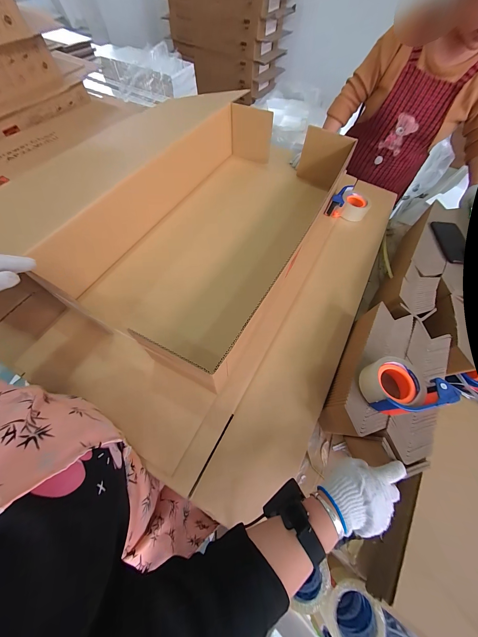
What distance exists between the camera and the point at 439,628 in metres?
0.37

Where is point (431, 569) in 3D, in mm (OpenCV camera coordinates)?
(356, 465, 421)

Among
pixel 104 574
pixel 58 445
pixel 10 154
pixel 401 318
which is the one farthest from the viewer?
pixel 10 154

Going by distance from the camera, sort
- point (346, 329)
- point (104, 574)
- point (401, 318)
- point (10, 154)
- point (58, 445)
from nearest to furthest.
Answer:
point (104, 574) → point (58, 445) → point (401, 318) → point (346, 329) → point (10, 154)

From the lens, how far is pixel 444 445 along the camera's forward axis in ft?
1.91

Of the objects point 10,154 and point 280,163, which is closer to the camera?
point 280,163

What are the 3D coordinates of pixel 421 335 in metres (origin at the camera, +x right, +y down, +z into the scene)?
(0.425, 0.040, 0.529)

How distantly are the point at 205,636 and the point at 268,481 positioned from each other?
226mm

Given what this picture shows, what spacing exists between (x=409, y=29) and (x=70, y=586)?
139.5cm

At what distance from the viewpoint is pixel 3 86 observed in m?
1.18

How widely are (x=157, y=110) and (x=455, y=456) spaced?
1673 mm

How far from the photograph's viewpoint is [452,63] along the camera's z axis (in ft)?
2.38

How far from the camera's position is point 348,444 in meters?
0.56

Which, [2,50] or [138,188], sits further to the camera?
[2,50]

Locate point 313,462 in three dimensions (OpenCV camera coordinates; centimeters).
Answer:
(18.0, 34.7, 54.8)

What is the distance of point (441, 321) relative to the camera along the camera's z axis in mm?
549

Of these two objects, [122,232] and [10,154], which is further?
[10,154]

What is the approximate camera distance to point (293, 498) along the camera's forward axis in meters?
0.37

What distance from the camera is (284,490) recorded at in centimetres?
38.7

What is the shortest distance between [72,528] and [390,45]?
1.37 m

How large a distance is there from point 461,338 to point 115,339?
2.735 feet

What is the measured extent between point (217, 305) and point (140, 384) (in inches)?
10.81

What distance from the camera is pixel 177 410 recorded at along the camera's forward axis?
1.670 feet
